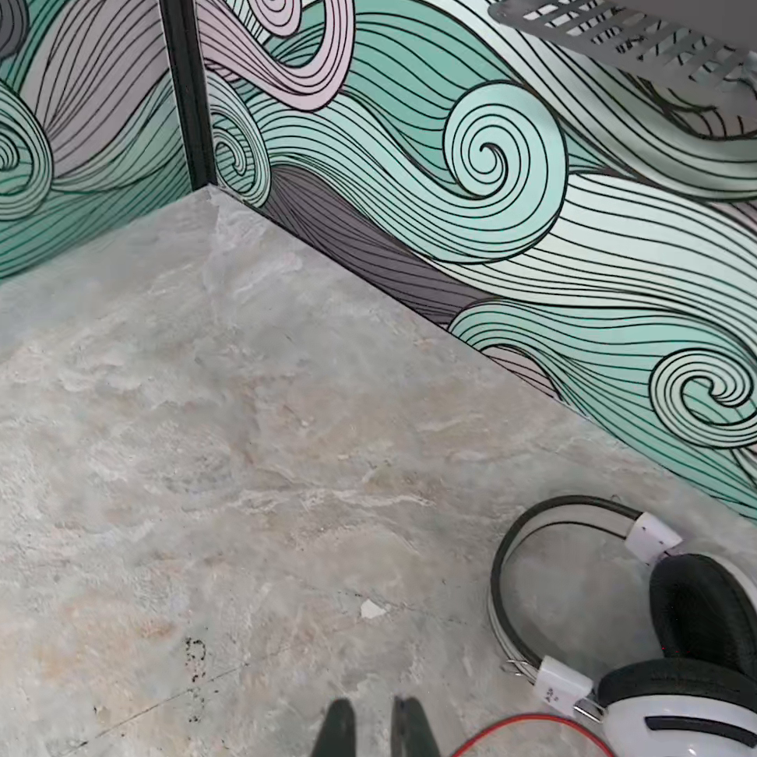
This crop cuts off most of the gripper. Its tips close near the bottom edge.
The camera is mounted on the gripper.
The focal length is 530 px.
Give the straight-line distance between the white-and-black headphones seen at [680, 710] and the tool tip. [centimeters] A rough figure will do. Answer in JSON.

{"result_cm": 32}

